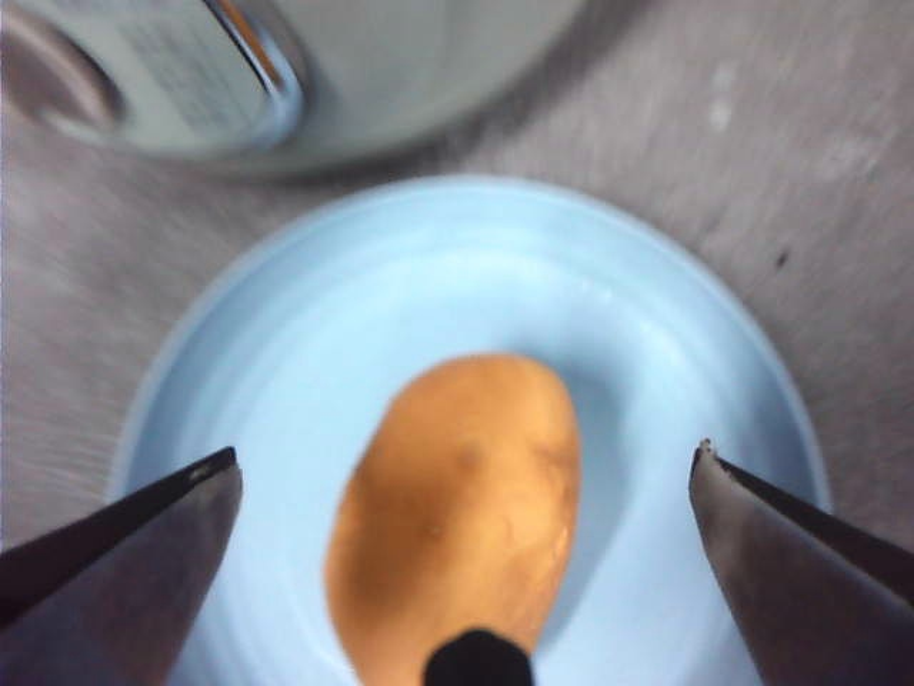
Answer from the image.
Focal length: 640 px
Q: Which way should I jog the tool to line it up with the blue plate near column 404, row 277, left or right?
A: left
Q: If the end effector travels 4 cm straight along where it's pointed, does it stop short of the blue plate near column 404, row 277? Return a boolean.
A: true
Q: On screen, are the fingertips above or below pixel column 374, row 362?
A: below
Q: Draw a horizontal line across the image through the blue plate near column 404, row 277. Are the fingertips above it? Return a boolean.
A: false
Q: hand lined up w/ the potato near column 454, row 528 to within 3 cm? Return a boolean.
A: true
